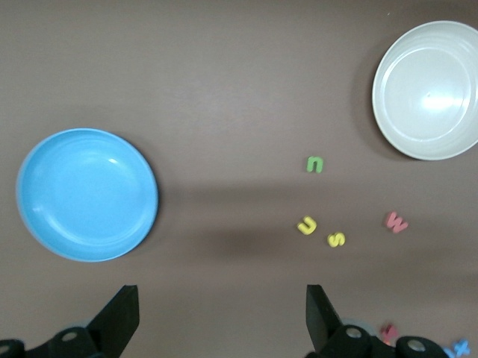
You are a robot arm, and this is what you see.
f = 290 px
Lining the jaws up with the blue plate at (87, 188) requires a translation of 22 cm left and 3 cm up.
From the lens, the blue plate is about 43 cm away.
